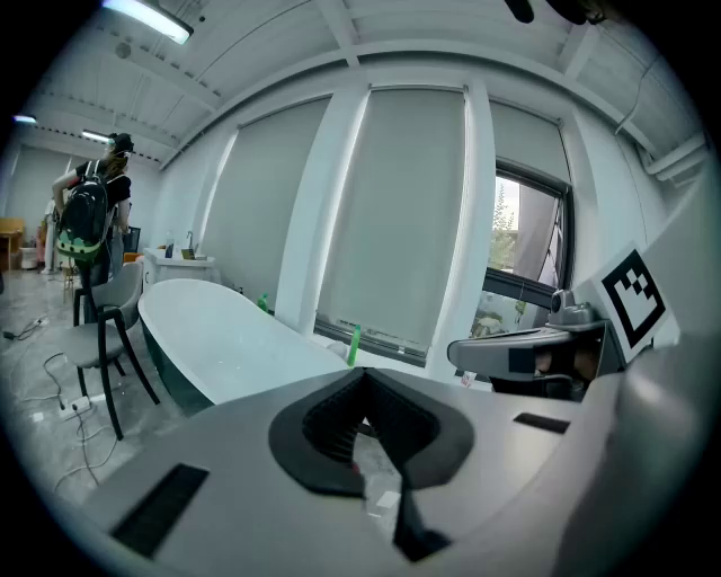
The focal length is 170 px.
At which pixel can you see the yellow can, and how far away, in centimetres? I'd need a view that shows the yellow can, and this one doesn't.
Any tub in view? Yep
